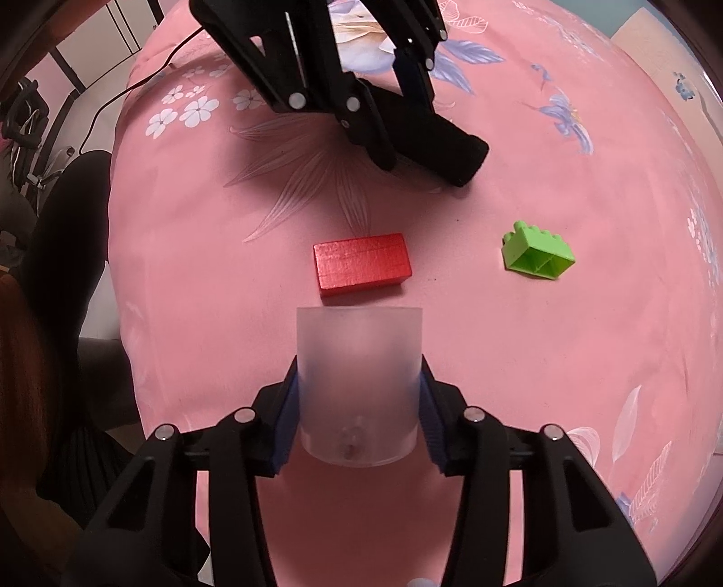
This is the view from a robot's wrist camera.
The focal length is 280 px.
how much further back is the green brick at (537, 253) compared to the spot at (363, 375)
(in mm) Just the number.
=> 47
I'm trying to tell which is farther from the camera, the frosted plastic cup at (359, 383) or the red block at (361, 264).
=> red block
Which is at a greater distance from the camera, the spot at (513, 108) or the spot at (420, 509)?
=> spot at (513, 108)
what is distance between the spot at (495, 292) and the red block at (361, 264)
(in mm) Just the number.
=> 76
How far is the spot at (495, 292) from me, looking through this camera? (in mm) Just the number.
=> 135
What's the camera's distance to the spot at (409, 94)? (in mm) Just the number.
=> 129
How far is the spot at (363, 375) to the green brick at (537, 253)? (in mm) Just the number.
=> 117
